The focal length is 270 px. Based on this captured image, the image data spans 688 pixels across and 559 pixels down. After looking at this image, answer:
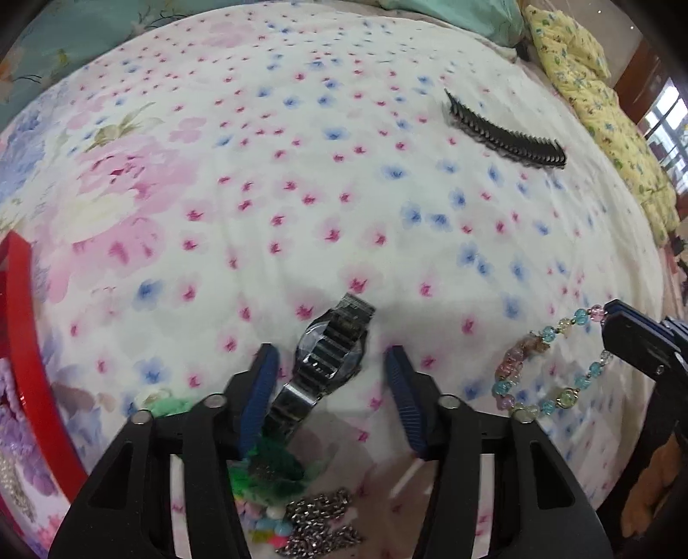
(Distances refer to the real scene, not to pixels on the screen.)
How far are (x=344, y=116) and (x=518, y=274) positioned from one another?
158 mm

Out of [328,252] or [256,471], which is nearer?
[256,471]

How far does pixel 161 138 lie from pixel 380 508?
0.941 feet

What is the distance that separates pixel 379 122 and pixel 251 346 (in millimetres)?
169

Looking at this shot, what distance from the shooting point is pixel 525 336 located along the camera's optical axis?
11.4cm

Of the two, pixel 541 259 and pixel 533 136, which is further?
pixel 533 136

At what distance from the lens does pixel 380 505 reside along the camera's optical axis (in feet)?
0.323

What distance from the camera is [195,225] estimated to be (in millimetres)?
134

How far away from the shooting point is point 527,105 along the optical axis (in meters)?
0.201

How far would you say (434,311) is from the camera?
4.69 inches

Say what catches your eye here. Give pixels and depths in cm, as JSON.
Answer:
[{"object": "flowered bedspread", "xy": [301, 194], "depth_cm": 14.4}]

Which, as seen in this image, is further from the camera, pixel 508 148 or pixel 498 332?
pixel 508 148

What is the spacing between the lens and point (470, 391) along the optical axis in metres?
0.109

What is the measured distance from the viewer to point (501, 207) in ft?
0.468

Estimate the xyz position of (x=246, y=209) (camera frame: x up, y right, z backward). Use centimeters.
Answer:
(4.1, -4.8, -14.0)

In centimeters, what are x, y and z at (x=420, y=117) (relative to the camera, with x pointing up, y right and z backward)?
(12.9, 6.9, -17.0)

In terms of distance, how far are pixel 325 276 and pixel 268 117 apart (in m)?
0.135

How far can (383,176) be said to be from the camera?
0.486 ft
